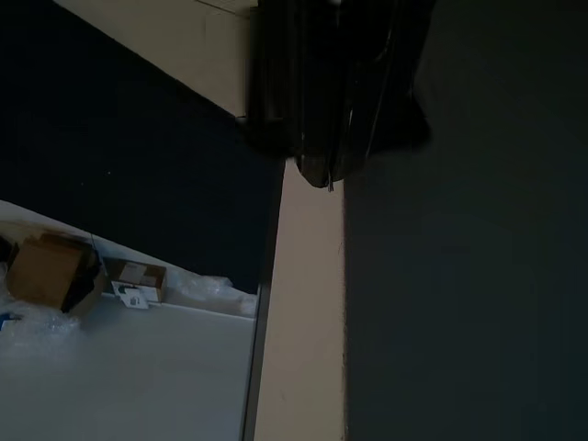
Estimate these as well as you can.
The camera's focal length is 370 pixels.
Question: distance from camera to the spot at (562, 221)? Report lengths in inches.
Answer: 5.7

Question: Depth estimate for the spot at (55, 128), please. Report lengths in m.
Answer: 0.954

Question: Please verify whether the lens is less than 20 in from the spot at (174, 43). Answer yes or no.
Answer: No.

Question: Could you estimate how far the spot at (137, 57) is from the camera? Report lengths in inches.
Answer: 32.6

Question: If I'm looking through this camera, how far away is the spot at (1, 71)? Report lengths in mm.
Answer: 852

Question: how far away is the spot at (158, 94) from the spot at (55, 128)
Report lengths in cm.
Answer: 31.7

